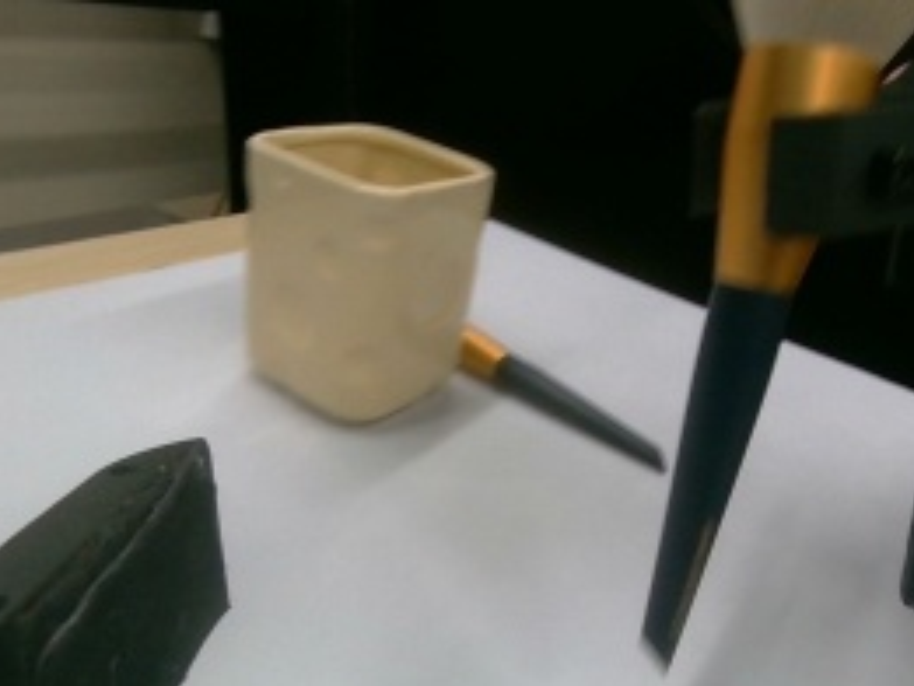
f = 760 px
Figure out the length of the cup. 13.5 cm
Would a ruler show the cup as wider than 6 cm? Write 1 for yes and 0 for no. 1
